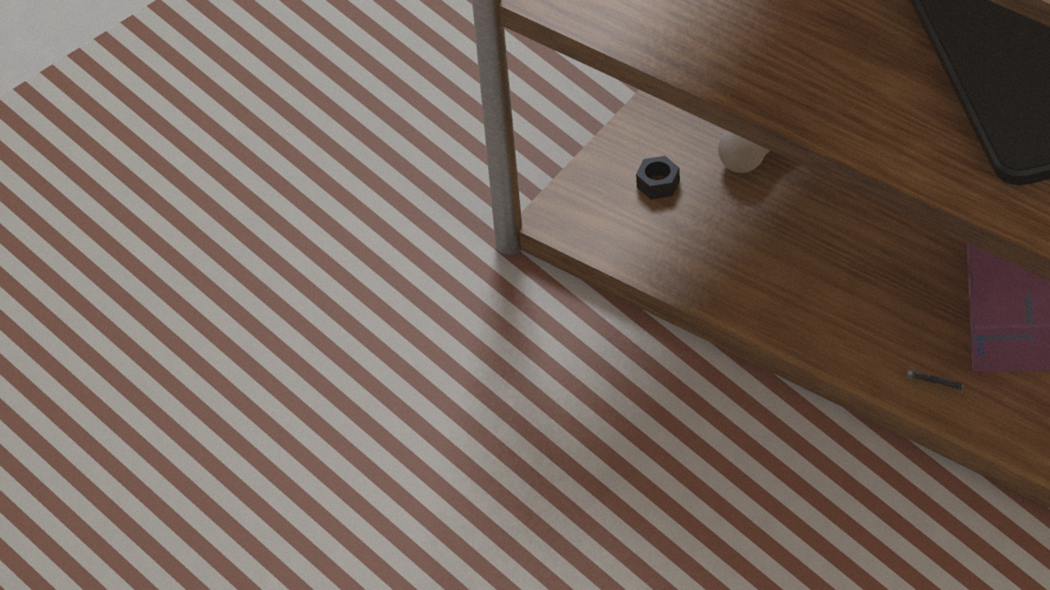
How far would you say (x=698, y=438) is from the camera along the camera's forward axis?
1.921 metres

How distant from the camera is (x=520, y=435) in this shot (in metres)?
1.928

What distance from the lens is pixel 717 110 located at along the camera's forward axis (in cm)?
184.7

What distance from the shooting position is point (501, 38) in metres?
1.904

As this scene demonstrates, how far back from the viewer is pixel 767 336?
1.939 m

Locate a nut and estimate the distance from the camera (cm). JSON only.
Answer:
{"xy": [655, 170], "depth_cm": 200.2}

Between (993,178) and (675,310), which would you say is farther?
(675,310)

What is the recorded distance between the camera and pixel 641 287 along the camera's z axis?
6.437 ft

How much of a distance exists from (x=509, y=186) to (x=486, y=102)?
0.049 meters

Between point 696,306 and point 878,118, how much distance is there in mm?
153

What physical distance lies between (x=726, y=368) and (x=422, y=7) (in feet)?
0.833

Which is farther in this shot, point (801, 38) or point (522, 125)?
point (522, 125)

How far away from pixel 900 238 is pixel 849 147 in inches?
6.00

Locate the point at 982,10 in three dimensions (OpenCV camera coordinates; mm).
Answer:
(178, -111, 1860)

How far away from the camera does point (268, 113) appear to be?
2.061 metres

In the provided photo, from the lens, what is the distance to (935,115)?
183.5cm

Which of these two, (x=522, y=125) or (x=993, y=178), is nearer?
(x=993, y=178)

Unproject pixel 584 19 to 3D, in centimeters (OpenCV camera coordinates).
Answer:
(2.3, -10.9, 188.2)
